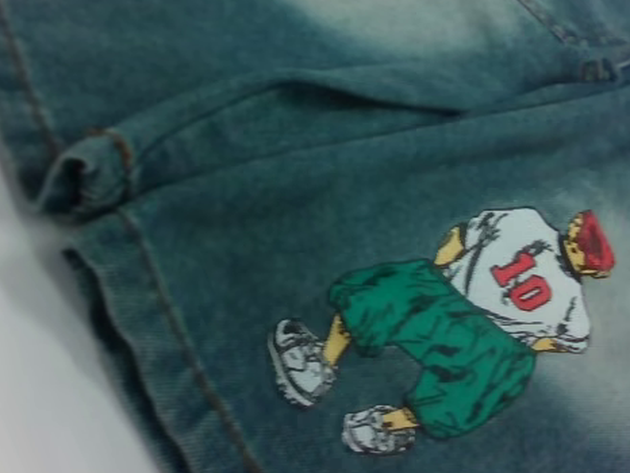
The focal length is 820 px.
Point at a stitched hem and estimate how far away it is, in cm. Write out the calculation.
Location: (194, 414)
Endpoints: (157, 417), (211, 386)
Size in the image = √((211 - 157)² + (417 - 386)²) = 62 px
Real size ≈ 1.7 cm
Distance from the camera = focal length · real size / size in the image = 820 · 1.7 / 62 = 22.5 cm
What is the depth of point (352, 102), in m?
0.291
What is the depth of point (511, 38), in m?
0.363
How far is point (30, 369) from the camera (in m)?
0.207
